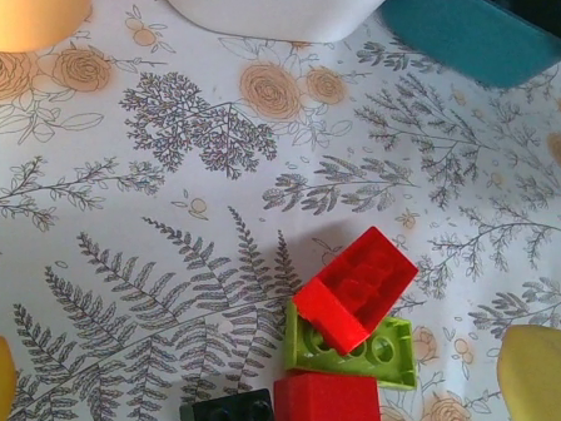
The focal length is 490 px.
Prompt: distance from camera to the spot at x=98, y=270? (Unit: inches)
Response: 7.9in.

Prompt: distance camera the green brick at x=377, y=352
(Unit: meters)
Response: 0.240m.

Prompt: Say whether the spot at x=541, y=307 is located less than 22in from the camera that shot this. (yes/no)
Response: Yes.

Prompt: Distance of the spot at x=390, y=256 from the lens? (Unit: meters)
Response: 0.244m.

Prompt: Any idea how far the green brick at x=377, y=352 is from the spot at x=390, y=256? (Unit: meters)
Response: 0.046m.

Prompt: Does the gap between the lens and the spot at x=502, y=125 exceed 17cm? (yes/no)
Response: Yes.

